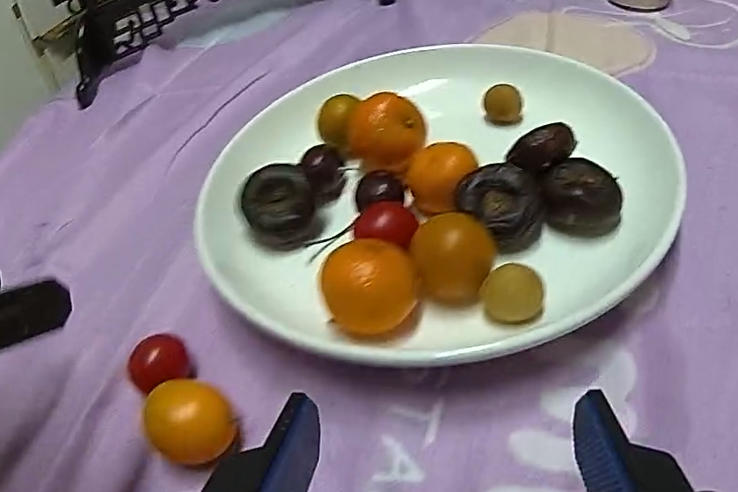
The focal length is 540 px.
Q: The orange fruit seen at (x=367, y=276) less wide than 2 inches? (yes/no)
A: yes
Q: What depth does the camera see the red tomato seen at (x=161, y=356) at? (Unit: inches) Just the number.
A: 8.5
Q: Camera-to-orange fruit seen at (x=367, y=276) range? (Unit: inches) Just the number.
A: 8.2
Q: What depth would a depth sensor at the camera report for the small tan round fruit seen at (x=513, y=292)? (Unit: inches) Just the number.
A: 8.4
